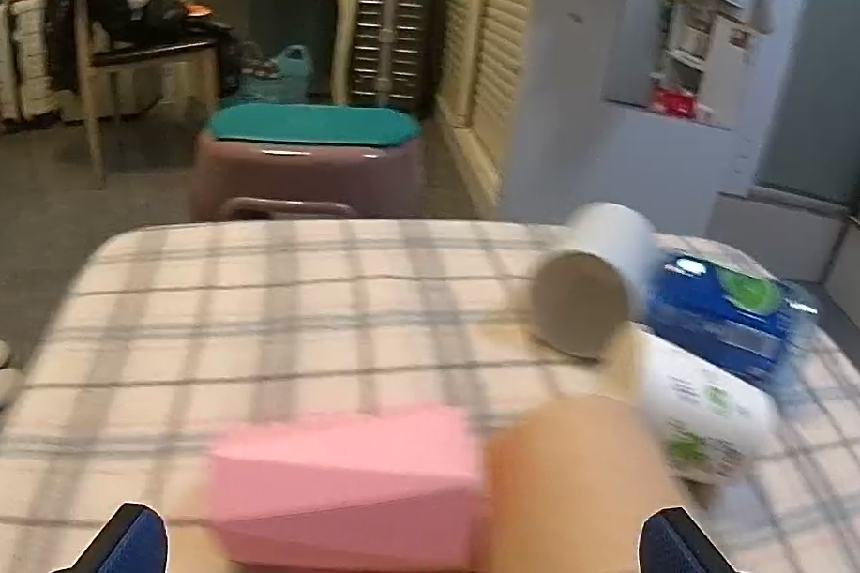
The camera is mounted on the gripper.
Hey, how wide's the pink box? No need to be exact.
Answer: 58 millimetres
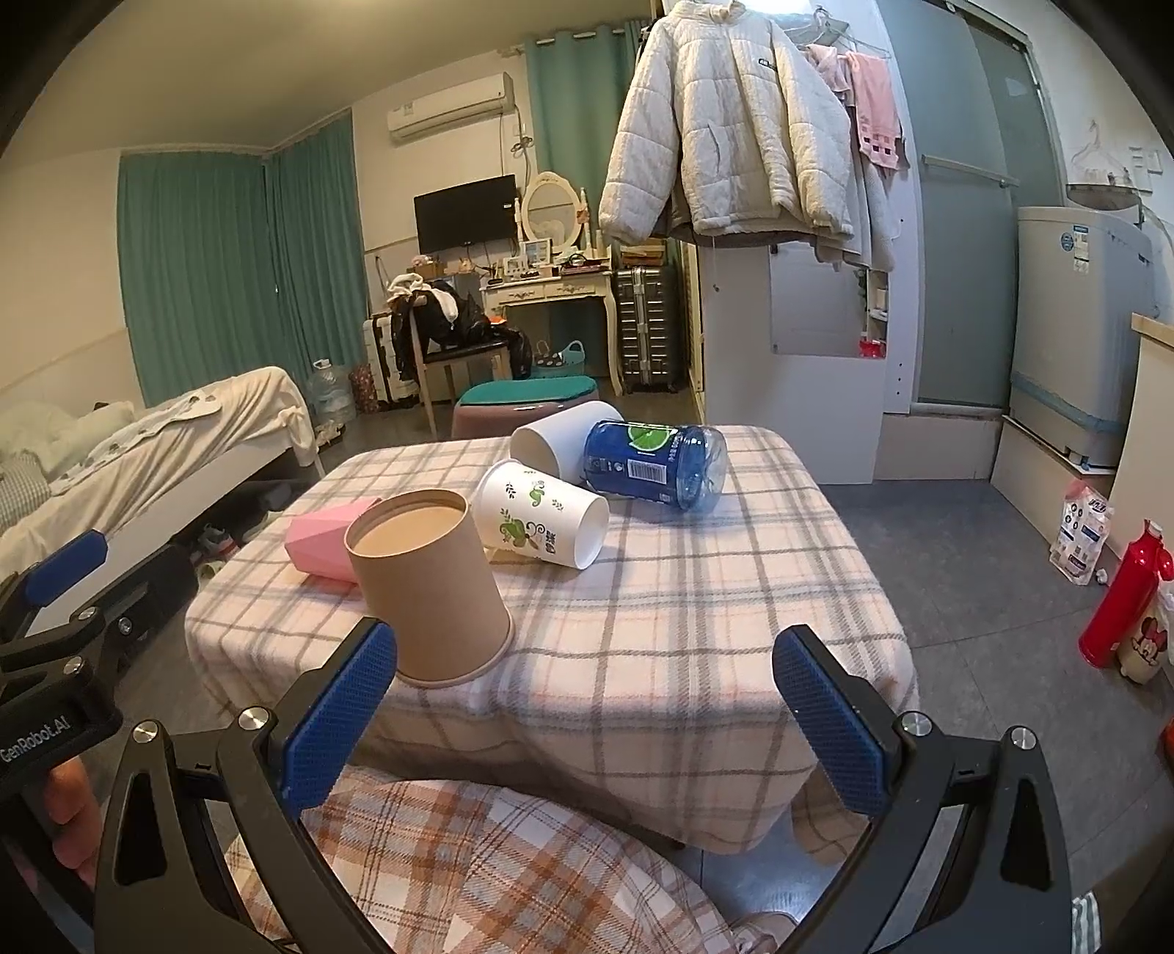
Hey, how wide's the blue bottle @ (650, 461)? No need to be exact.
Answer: 62 millimetres
